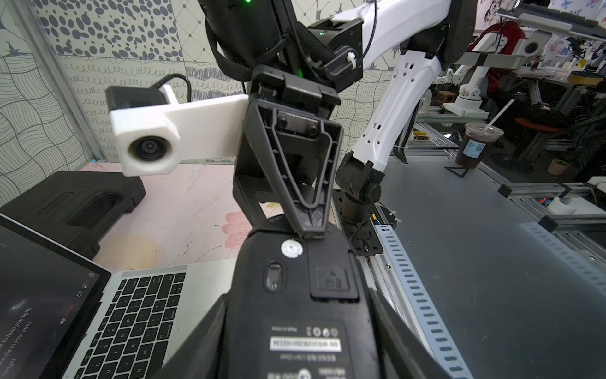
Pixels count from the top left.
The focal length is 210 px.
> Does the spot at (209, 197) lie beyond 42 in of the camera? True or false?
false
> Does the spot at (167, 137) lie beyond 10 in of the camera? True or false?
false
> Does the spot at (371, 344) lie beyond 1 in of the camera? True or false?
true
> Does the spot at (279, 12) lie beyond 9.5 in of the camera? True or false?
false
> Does the spot at (86, 107) lie beyond 50 in of the camera? True or false?
false
> Does the spot at (399, 343) lie beyond 6 in of the camera? True or false?
false
